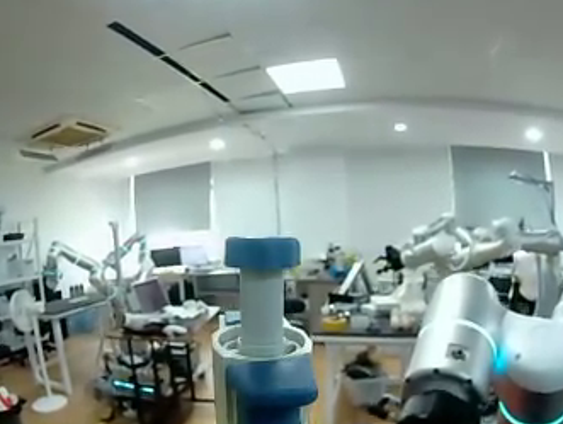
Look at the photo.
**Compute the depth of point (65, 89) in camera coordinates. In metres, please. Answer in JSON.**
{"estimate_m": 2.565}

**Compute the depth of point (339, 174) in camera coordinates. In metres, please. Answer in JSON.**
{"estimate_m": 5.351}

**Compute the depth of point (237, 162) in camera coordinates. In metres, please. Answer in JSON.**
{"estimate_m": 5.813}

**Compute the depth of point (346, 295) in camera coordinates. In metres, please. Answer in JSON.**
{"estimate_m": 2.226}

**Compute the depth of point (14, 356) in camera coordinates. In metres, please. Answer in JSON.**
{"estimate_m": 3.287}

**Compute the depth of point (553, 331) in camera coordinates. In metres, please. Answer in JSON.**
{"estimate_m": 0.303}

